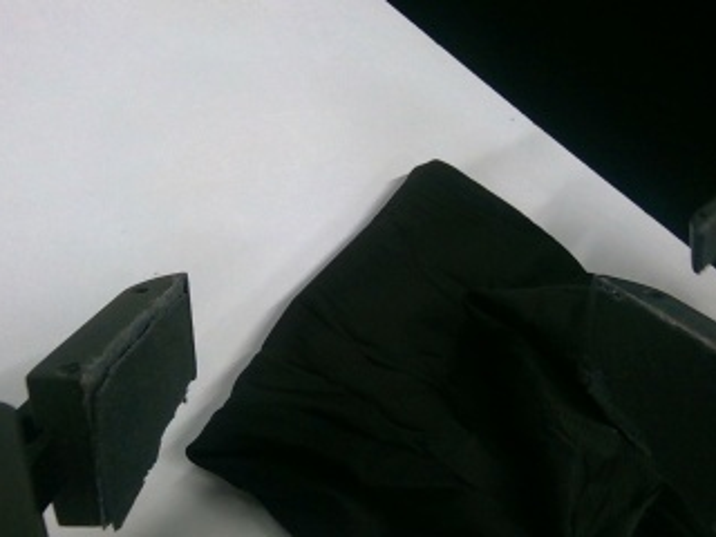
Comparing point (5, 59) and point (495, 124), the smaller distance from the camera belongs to point (5, 59).
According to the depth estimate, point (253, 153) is 229 millimetres from the camera.
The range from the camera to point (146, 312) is 76 millimetres.
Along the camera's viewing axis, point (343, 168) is 254 millimetres out.
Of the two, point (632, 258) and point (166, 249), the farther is point (632, 258).
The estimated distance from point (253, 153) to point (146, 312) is 165 millimetres.
